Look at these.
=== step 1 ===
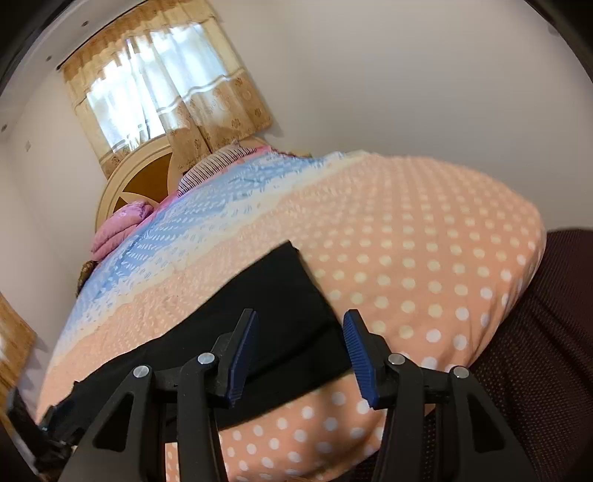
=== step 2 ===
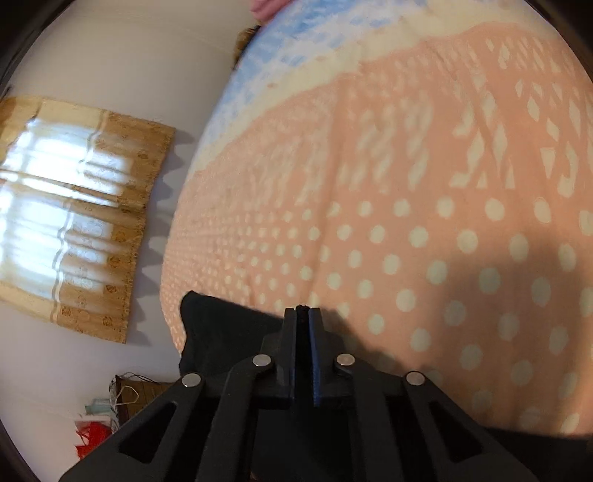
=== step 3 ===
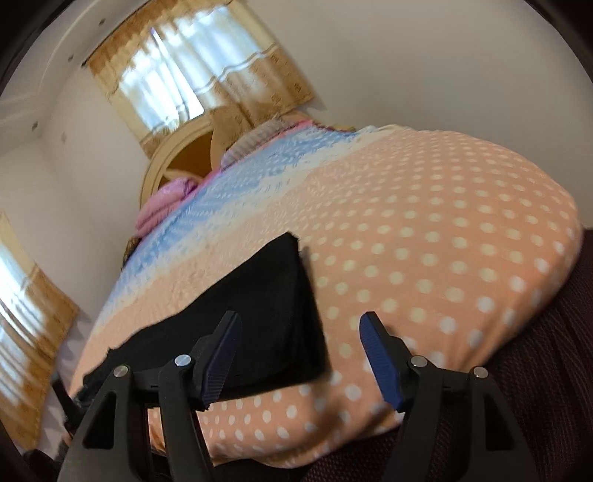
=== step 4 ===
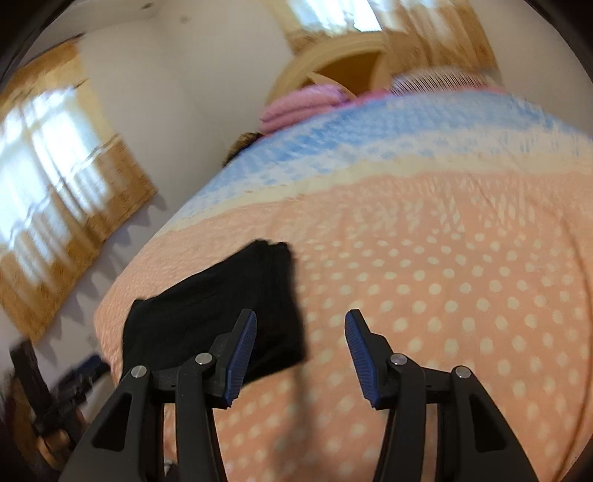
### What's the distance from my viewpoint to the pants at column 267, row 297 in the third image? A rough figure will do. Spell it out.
nineteen centimetres

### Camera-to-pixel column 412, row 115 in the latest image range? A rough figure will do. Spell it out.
fifty-four centimetres

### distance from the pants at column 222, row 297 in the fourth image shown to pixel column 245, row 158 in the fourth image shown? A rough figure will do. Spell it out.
ninety-eight centimetres

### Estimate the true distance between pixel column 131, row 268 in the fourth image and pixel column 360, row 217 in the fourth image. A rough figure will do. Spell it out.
seventy-two centimetres

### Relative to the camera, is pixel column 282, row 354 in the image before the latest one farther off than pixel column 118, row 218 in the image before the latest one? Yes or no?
no

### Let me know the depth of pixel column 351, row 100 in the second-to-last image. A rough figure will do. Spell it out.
one hundred sixty-four centimetres

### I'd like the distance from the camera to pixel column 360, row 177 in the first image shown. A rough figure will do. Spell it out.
thirty-six centimetres

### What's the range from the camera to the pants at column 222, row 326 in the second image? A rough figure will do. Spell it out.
twenty centimetres

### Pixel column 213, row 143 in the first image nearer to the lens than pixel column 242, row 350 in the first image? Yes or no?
no

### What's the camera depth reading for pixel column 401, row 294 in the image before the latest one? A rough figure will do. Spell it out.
thirteen centimetres

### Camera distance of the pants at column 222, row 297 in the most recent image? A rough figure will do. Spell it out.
twenty centimetres

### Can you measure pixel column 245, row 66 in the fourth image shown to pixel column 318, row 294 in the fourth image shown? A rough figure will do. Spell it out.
two hundred fourteen centimetres

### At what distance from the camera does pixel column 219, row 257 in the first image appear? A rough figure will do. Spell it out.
forty-one centimetres

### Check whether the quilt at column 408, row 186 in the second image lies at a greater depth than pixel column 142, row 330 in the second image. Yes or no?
no

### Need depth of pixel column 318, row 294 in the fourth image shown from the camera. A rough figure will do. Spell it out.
nineteen centimetres

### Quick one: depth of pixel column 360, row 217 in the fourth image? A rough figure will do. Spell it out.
twenty-six centimetres

